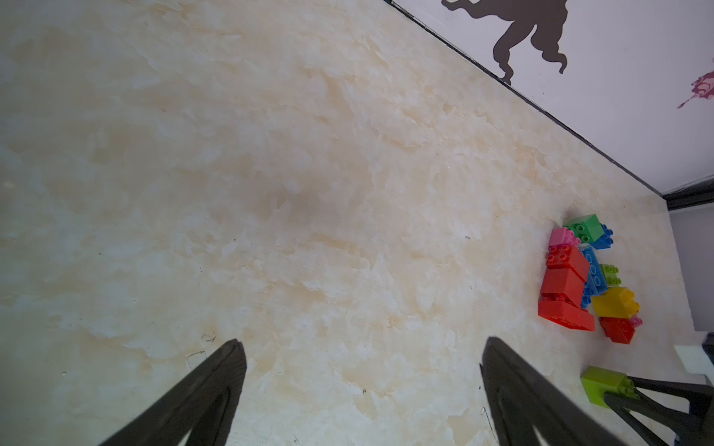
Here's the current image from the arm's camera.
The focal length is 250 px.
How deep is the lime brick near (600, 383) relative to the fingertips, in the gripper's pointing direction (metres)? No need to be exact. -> Roughly 0.13 metres.
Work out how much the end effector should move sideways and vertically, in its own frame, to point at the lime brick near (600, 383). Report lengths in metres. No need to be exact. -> Move the gripper 0.31 metres right and 0.24 metres down.
